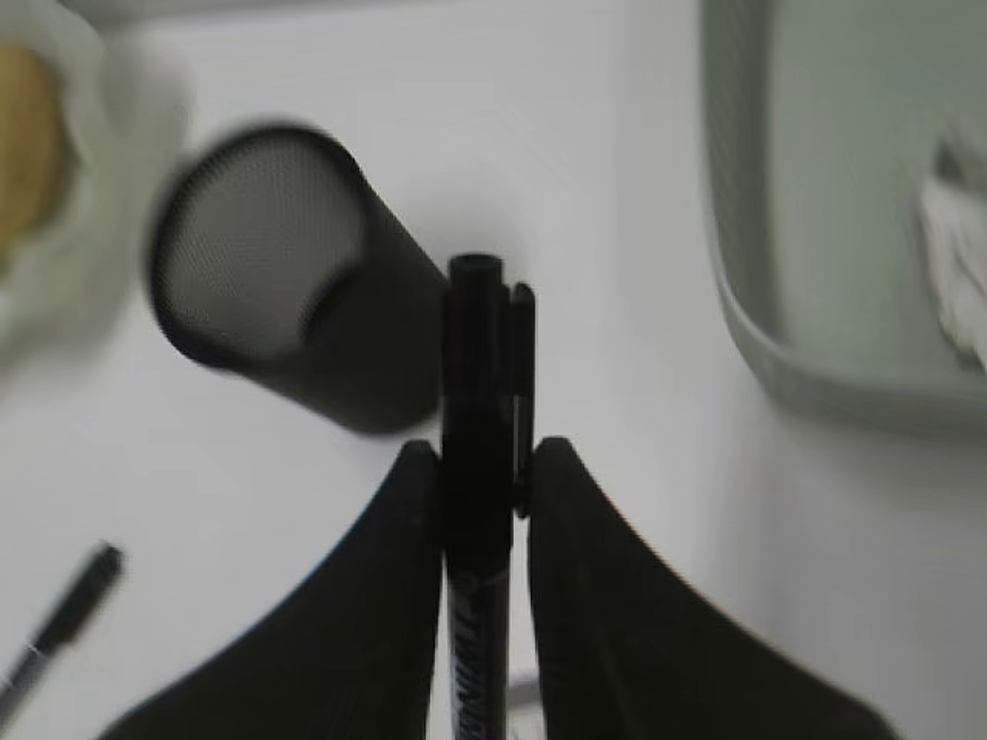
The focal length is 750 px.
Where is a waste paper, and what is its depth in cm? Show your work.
Pixel: (956, 232)
Endpoints: (953, 134), (953, 343)
Span in pixels = 343 - 134 = 209 px
Real span: about 8.1 cm
Distance from the camera = focal length * real span / span in pixels = 750 * 8.1 / 209 = 29.1 cm
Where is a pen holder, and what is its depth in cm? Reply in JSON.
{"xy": [264, 248], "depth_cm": 28.0}
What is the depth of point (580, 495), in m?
0.098
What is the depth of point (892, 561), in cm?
25.6
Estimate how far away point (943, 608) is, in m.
0.249
